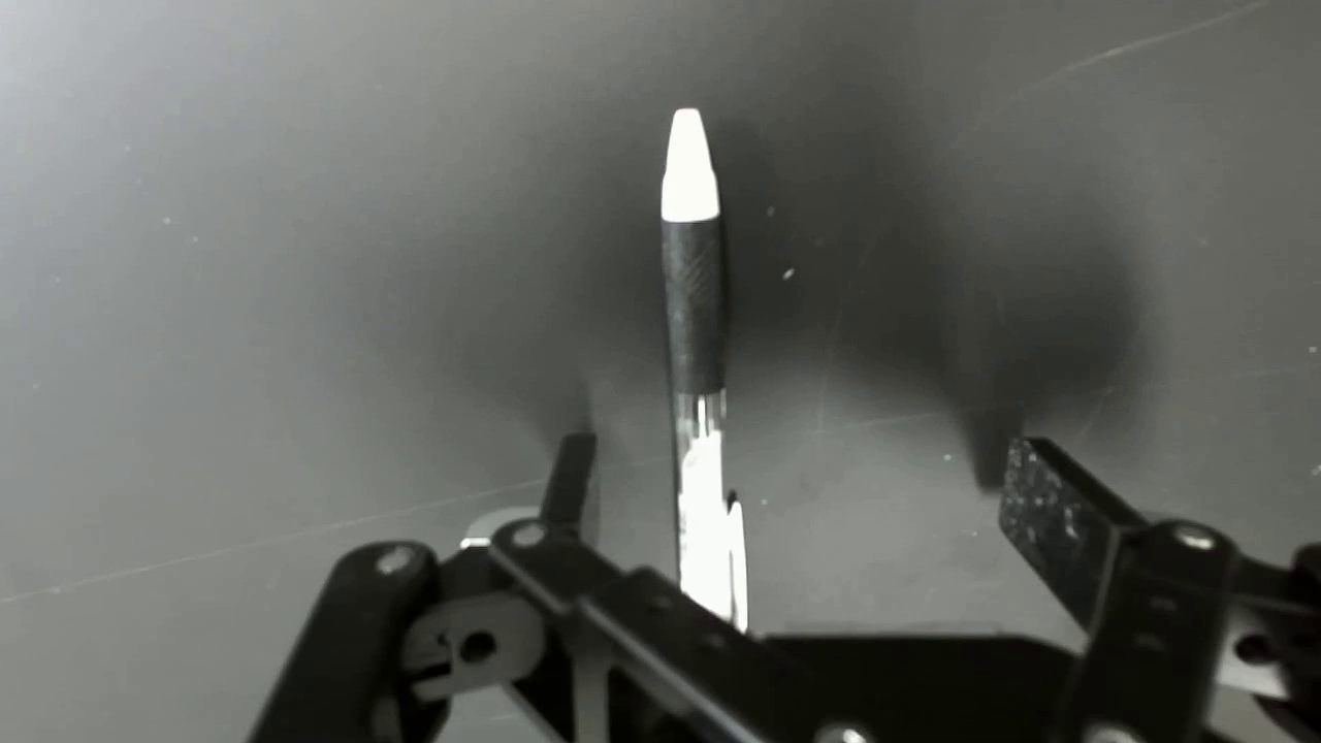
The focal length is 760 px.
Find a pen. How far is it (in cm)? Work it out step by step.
Position in the image: (713, 566)
Opposite edges: (670, 371), (723, 368)
Span in the image = √((723 - 670)² + (371 - 368)²) = 53 px
Actual span ≈ 1.1 cm
Depth = focal length × actual span / span in the image = 760 × 1.1 / 53 = 15.8 cm
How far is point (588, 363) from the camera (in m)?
0.160
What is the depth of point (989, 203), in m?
0.147
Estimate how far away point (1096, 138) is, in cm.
14.2
